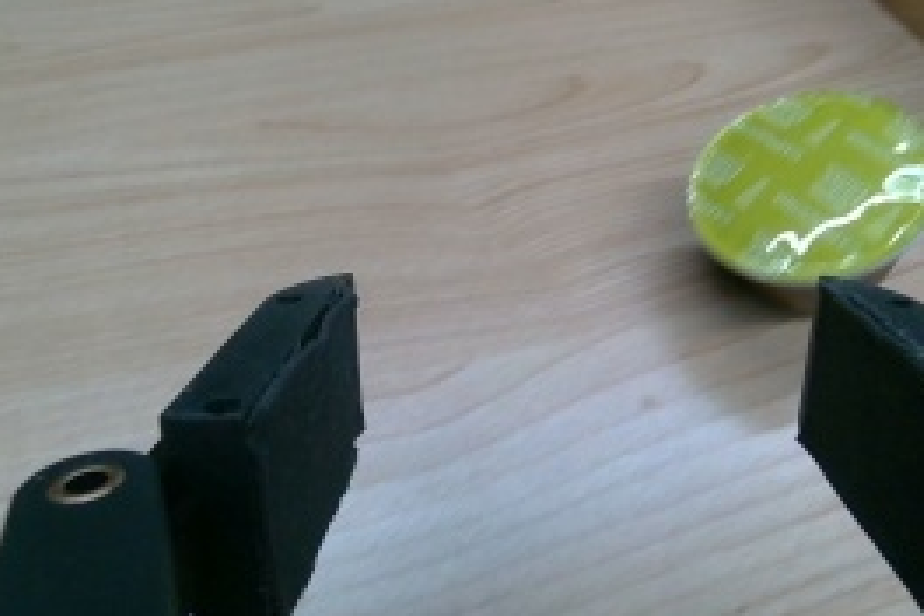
Input: Does the capsule at (817, 190) have a width larger than 9 centimeters? Reply YES or NO.
Output: NO.
Input: Let me know the depth of the capsule at (817, 190). (Unit: cm) Roughly is fine. Just the number.
Output: 17
